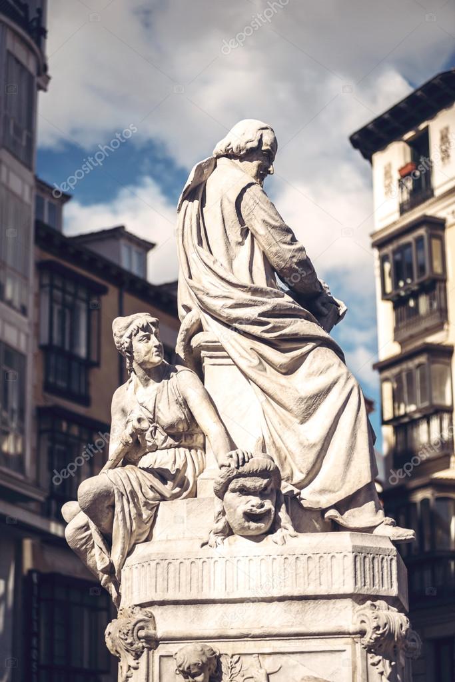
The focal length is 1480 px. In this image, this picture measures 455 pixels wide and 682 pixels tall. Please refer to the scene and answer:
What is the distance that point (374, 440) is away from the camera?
1141cm

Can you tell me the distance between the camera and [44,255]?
46.3m

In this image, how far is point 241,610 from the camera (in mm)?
10172

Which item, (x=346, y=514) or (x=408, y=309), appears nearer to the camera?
(x=346, y=514)

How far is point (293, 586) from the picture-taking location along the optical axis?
33.1 feet

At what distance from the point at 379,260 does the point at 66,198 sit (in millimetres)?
11871

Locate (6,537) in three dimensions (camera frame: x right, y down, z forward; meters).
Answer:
(-6.08, 5.40, 40.75)

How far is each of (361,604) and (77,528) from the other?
2236 millimetres

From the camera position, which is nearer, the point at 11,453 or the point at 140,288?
the point at 11,453

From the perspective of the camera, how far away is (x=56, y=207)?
50.8 m

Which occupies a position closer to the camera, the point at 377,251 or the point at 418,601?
the point at 418,601

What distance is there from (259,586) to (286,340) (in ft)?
6.82

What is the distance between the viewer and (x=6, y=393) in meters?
40.5

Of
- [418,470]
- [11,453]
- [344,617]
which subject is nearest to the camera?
[344,617]

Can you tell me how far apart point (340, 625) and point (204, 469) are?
167 cm

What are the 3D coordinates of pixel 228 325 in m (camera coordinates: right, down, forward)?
(0.01, -0.12, 11.42)

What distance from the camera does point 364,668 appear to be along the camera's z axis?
1002cm

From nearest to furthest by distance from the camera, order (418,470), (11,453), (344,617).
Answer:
(344,617) < (11,453) < (418,470)

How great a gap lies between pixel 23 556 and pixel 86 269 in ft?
35.9

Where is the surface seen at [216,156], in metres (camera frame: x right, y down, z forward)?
(-0.09, -1.54, 12.31)

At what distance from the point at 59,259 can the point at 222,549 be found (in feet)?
123

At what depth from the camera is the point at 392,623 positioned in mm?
10133

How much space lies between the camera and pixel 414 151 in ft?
184
